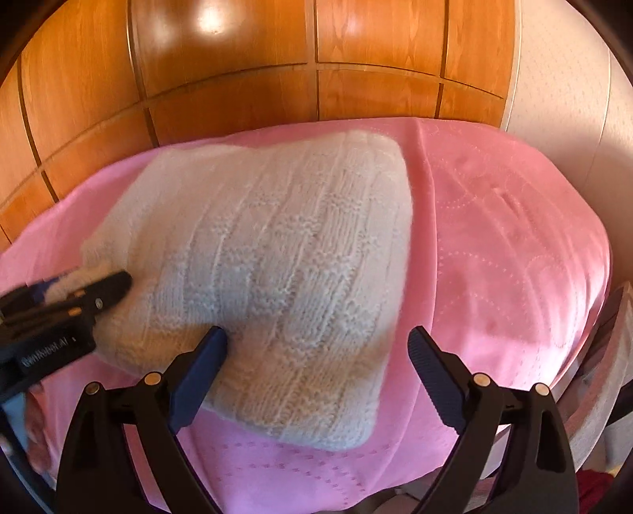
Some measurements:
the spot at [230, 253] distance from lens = 106 mm
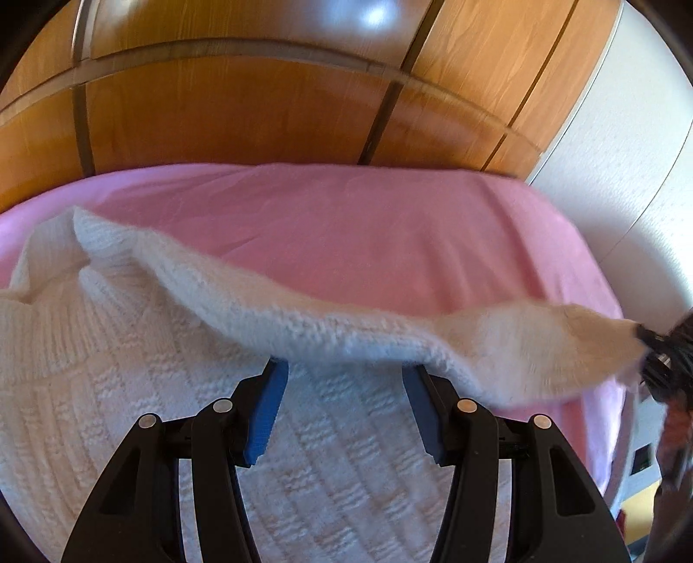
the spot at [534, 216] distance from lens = 418 mm
